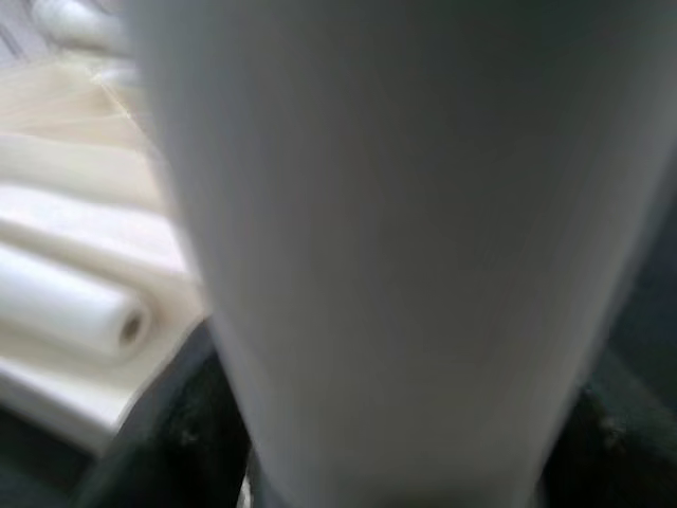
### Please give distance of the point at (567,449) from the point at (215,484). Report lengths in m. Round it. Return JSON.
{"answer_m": 0.05}

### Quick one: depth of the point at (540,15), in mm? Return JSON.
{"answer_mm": 36}

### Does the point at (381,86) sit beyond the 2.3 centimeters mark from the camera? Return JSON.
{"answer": true}

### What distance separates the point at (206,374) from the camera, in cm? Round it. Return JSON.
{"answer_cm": 6}

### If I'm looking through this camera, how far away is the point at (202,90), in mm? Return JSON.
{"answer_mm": 44}

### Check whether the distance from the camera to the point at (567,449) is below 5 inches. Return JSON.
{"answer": true}

